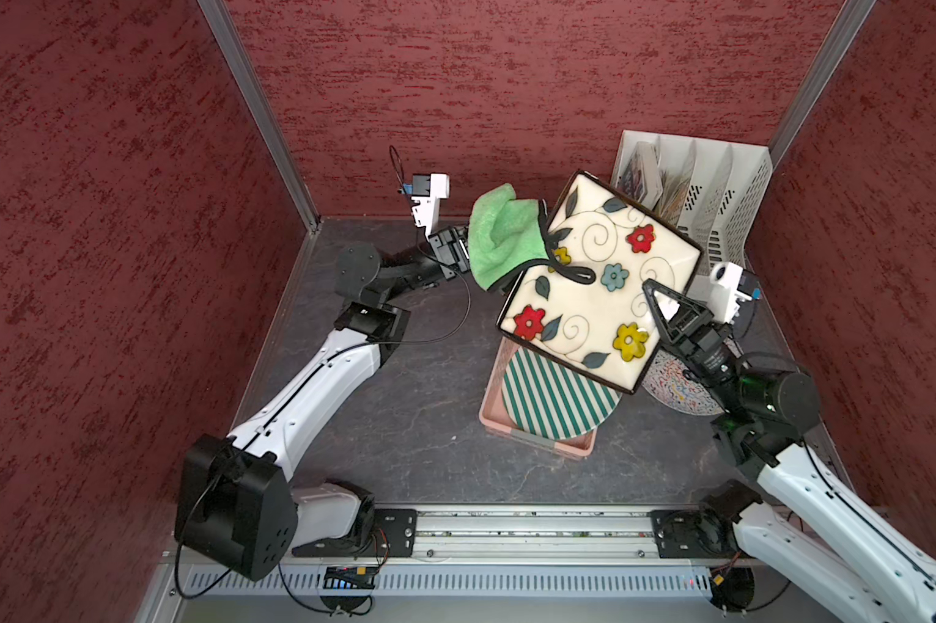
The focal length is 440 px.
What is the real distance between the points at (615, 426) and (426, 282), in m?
0.52
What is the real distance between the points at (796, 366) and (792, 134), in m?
0.54
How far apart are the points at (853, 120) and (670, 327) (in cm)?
67.5
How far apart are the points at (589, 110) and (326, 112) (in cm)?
60.0
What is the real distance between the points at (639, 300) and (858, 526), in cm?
32.0
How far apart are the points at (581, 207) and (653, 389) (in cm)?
56.8
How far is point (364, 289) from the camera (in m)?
0.52
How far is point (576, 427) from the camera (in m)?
0.80
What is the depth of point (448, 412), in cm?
89.3
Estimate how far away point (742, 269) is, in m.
0.56
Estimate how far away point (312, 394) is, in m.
0.48
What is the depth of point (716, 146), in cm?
103.4
